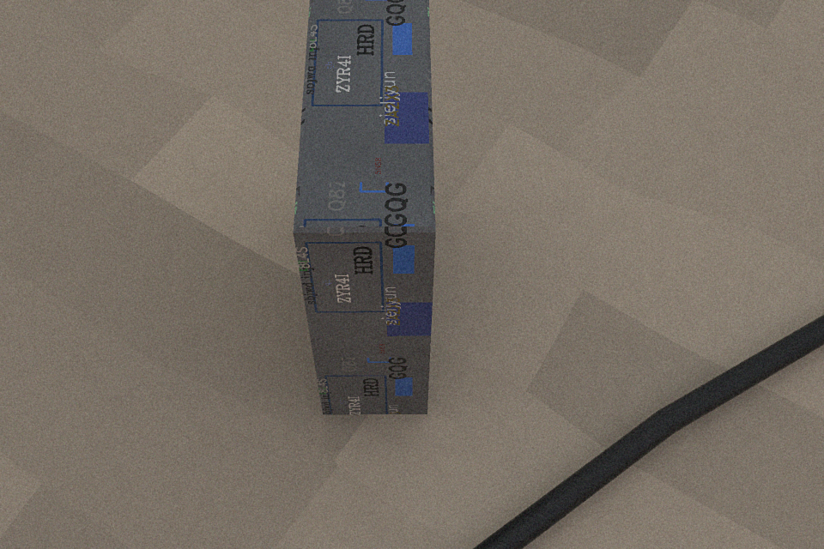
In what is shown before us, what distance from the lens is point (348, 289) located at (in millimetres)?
198

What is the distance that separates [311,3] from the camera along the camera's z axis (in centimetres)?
21.6

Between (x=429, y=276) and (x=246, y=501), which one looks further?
(x=246, y=501)

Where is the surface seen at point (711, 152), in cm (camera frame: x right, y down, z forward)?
(9.2, -3.8, 29.8)

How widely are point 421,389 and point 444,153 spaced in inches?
3.52

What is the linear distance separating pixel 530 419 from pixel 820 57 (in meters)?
0.168

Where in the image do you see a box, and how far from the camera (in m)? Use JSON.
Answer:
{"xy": [367, 204], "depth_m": 0.185}

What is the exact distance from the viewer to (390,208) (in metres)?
0.184

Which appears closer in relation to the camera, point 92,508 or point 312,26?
point 312,26

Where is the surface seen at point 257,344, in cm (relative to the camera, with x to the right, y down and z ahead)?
(-4.1, 1.9, 26.0)

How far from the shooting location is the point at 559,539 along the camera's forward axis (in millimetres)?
231

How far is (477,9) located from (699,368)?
149mm

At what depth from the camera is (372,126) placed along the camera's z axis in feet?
0.641

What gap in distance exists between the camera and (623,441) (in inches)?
9.39

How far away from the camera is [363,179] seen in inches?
7.40

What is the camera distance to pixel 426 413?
24.8 centimetres

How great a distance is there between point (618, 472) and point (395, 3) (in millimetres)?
123

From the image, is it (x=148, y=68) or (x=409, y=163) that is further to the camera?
(x=148, y=68)
